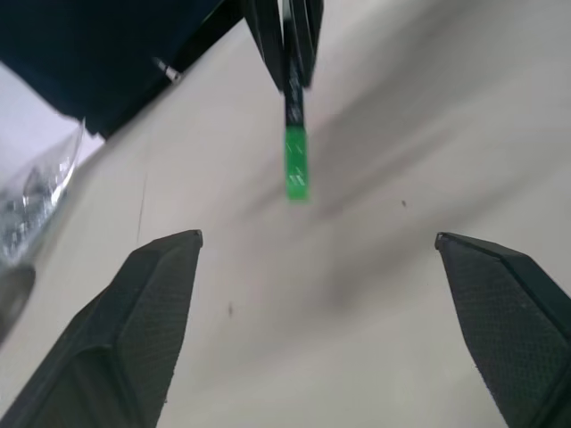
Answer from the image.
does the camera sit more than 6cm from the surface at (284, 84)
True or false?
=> true
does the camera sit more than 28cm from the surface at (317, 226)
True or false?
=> false
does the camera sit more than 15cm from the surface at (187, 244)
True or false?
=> false
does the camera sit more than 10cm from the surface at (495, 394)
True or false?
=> false
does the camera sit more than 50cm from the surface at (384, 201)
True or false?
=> false
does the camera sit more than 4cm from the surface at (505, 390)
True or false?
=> true
